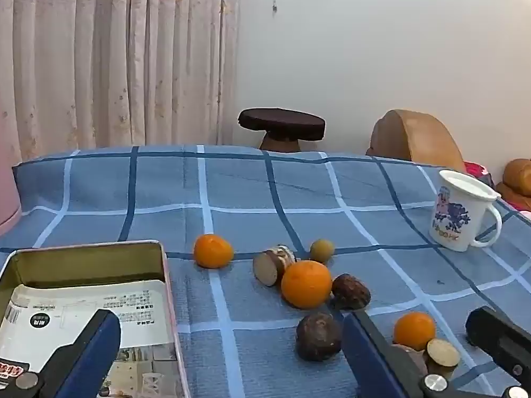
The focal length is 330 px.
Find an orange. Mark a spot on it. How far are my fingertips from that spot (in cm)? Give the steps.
Where the fingertips would meet: at (227, 311), depth ≈ 13.1 cm
Orange: at (305, 283), depth ≈ 27.8 cm
Forward = object depth - fingertip depth = 27.8 - 13.1 = 14.7 cm
Right of the fingertips ≈ 6.8 cm
Down from the fingertips ≈ 1.5 cm
Straight-line distance = √(forward² + right² + down²) = √(14.7² + 6.8² + 1.5²) = 16.3 cm
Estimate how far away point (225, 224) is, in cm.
41.1
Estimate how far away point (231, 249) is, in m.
0.340
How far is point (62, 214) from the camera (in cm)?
41.9
